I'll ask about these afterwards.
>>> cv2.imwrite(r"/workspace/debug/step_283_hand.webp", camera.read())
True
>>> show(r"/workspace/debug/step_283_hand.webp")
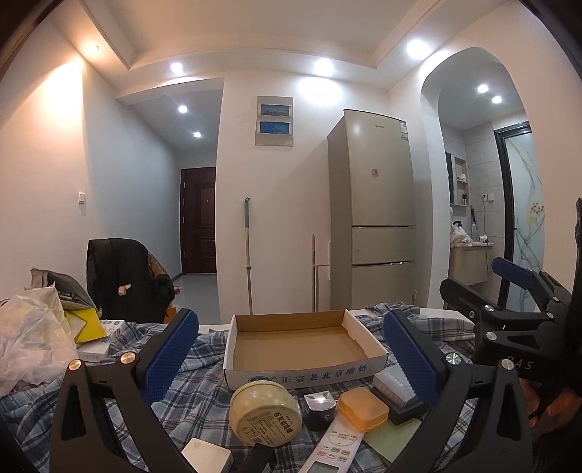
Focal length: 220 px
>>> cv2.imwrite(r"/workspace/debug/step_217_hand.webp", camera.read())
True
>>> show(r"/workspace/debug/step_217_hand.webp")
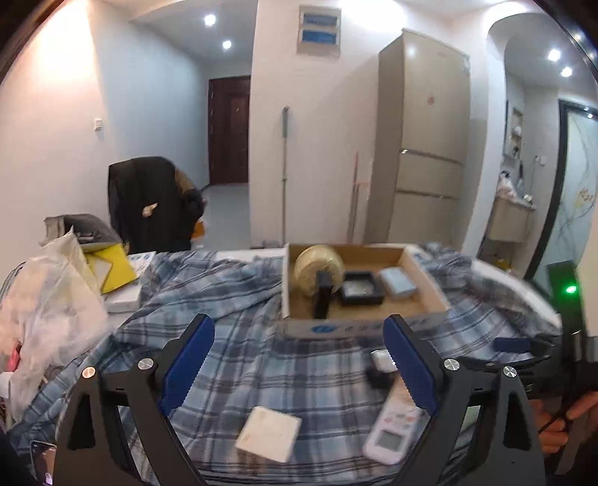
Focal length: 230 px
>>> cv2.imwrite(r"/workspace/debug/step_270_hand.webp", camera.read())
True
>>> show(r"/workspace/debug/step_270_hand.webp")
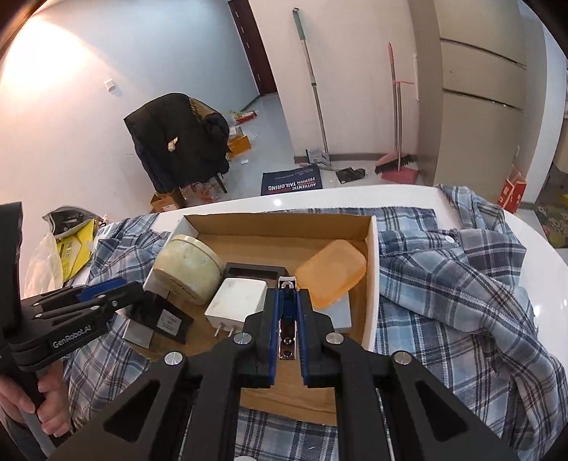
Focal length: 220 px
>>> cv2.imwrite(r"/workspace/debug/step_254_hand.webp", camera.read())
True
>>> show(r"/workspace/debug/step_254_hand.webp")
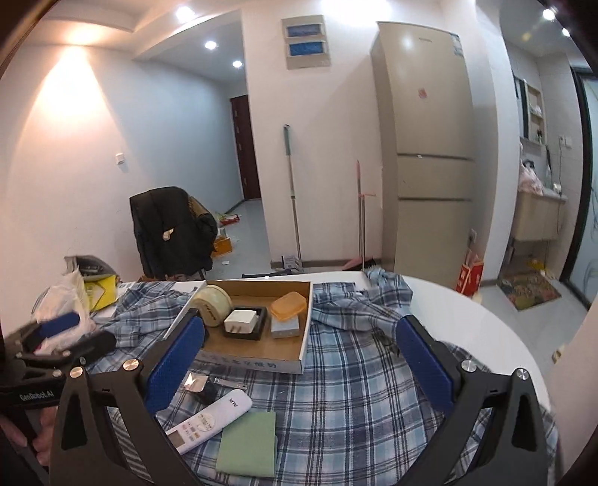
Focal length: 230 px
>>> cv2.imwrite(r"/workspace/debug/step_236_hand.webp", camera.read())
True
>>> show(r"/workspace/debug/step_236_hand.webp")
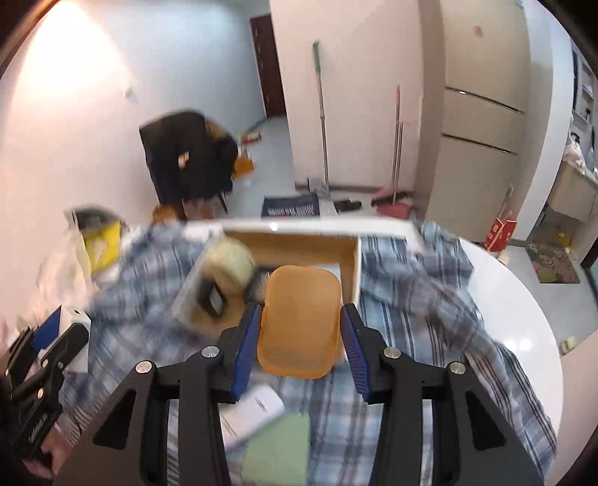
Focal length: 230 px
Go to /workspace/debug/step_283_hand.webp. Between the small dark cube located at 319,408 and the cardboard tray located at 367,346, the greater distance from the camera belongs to the cardboard tray.
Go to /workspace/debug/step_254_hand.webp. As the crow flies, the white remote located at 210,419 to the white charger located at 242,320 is 17 centimetres.
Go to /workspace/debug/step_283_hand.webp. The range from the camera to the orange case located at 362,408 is 18 centimetres.
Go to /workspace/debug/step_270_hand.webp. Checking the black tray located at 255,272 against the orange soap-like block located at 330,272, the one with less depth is the orange soap-like block.
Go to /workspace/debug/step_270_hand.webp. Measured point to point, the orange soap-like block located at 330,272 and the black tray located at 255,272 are 8 centimetres apart.
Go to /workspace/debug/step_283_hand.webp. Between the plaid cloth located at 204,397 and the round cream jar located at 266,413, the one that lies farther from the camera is the plaid cloth.
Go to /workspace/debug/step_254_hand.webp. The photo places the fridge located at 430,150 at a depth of 101 centimetres.
